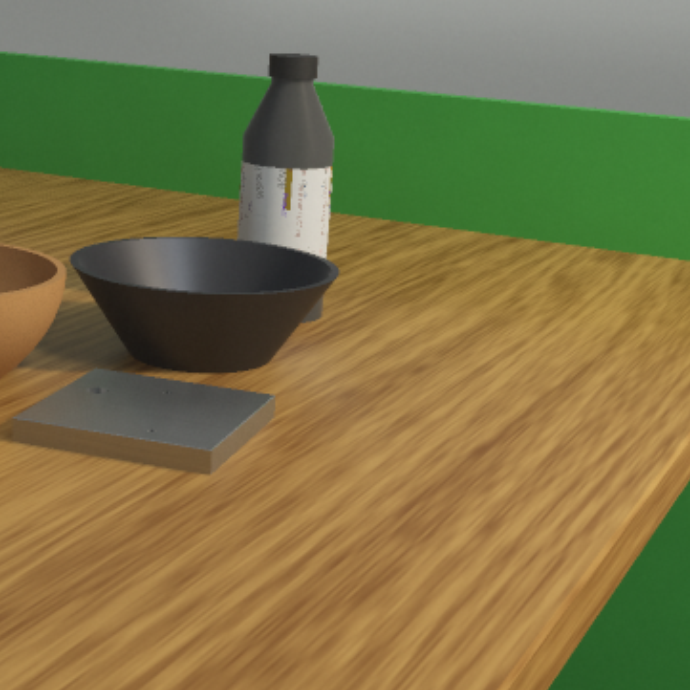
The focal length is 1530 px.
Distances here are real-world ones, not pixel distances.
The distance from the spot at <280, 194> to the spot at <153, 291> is 16.8 cm.
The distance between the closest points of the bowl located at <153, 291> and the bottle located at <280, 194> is 1.4 cm.
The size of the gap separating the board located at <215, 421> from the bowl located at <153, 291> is 3.9 cm.
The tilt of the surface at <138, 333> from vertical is 34 degrees.
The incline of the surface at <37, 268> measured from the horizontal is 82 degrees.
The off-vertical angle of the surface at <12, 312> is 9 degrees.
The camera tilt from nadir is 75 degrees.
